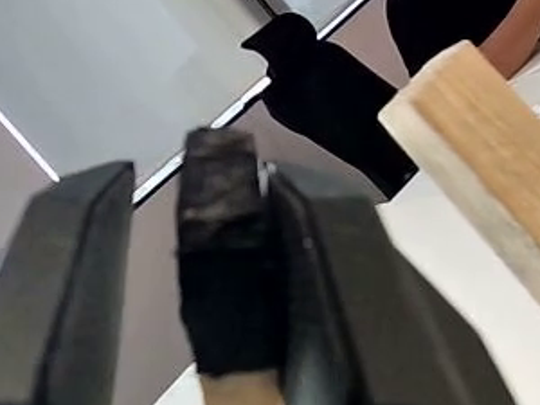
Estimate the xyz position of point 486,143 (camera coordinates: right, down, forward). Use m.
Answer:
(0.064, -0.018, 0.176)

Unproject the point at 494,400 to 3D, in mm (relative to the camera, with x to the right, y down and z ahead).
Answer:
(22, 20, 62)

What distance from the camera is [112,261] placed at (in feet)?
0.255

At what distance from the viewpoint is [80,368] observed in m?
0.062

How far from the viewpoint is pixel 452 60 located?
18.1 centimetres

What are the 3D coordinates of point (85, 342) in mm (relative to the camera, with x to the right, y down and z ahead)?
(-22, 17, 64)

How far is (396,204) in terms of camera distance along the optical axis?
2.645ft

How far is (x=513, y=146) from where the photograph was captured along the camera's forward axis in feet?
0.586

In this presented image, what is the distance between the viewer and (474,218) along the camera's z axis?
18.2 centimetres

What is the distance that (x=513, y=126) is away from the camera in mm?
181

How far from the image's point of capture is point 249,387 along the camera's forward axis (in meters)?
0.087

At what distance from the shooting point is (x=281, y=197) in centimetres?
8.4
